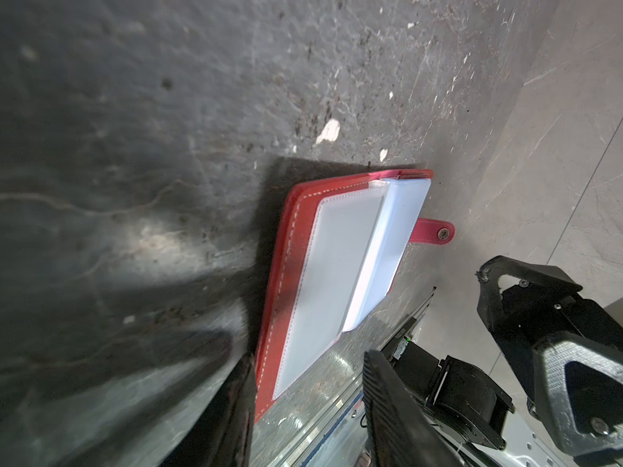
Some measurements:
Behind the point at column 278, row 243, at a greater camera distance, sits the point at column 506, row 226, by 52.7 cm.
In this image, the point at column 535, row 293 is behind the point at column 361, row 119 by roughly 9.0 cm.
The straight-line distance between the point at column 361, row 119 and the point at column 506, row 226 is 66.6 cm.
